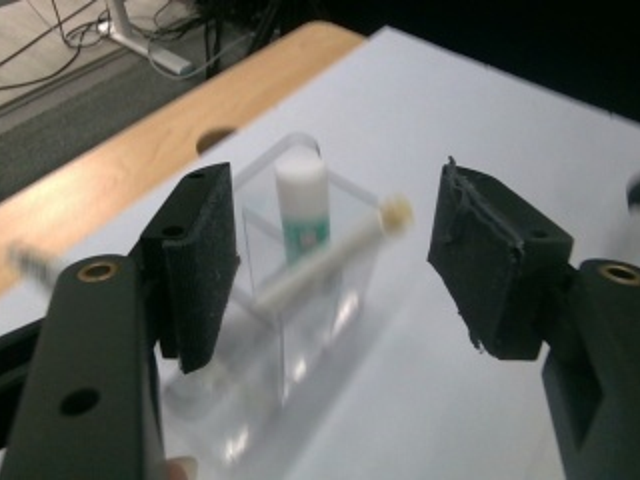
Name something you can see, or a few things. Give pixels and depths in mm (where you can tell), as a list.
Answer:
- labelled stick (301, 209)
- box (323, 301): 190 mm

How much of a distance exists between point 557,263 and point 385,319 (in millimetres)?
193

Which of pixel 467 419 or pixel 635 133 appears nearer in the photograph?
pixel 467 419

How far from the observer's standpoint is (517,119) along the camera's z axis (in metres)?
0.41

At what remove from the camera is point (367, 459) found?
220 mm

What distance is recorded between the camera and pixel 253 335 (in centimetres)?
15.2

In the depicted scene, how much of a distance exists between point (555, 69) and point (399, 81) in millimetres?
716

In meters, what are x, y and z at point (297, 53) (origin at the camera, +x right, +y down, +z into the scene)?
(-0.027, -0.216, 0.499)

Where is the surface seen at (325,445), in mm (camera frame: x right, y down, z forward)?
(2, 106, 223)

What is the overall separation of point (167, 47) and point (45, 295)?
1.67 metres

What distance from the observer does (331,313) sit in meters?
0.22

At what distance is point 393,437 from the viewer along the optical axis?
0.23 meters

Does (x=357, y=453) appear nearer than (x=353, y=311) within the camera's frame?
Yes

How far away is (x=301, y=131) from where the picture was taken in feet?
1.24

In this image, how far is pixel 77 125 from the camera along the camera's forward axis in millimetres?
1370

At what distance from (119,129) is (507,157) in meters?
1.31

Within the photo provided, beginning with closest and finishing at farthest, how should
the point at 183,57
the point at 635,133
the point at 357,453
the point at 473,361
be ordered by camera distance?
1. the point at 357,453
2. the point at 473,361
3. the point at 635,133
4. the point at 183,57

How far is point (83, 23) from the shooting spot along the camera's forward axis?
5.767 feet
